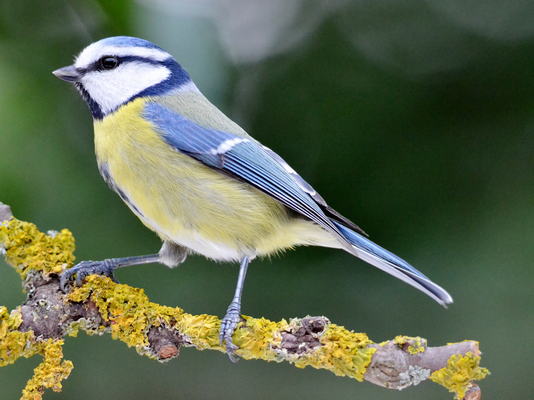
> I'd like the real length of the bird at <200, 176>, please.
10.9 cm
